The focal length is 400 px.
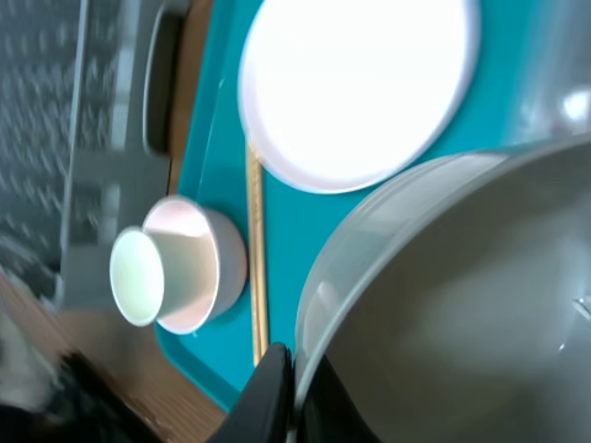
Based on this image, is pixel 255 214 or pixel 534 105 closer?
pixel 534 105

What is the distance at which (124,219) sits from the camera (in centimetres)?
41.3

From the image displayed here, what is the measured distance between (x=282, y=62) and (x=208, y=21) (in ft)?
0.409

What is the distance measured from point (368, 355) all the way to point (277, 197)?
237mm

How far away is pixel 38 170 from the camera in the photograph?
59.2 cm

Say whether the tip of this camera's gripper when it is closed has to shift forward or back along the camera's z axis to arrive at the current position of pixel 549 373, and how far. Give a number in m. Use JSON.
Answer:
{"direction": "forward", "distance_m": 0.030}

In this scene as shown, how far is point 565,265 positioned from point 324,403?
0.095 metres

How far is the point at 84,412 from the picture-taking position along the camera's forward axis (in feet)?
1.588

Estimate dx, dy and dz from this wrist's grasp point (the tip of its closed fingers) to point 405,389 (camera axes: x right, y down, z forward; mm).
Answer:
(36, 19, 32)

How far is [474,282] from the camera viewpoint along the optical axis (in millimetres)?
119

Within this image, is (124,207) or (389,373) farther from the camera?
(124,207)

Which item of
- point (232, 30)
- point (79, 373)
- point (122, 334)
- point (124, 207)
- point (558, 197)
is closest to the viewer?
point (558, 197)

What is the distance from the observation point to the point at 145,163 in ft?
1.375

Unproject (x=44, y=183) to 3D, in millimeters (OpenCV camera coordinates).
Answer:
(-367, -55, 579)

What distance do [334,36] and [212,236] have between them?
0.185 m

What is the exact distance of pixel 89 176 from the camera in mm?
378

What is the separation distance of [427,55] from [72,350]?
61.2 centimetres

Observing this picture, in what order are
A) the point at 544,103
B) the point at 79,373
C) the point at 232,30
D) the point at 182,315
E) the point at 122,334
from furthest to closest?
1. the point at 79,373
2. the point at 122,334
3. the point at 232,30
4. the point at 182,315
5. the point at 544,103

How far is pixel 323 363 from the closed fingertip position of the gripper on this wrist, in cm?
1.7

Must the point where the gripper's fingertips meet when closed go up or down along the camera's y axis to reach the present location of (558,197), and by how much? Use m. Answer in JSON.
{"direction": "up", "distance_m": 0.041}

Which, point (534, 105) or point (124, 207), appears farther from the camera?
point (124, 207)

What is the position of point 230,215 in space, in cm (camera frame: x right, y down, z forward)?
(-6.1, -0.5, 37.9)

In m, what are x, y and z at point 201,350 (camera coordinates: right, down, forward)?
(-0.096, 0.131, 0.407)

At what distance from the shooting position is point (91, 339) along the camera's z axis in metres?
0.550

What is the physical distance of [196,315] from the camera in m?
0.339

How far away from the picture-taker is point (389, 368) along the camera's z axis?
0.408ft
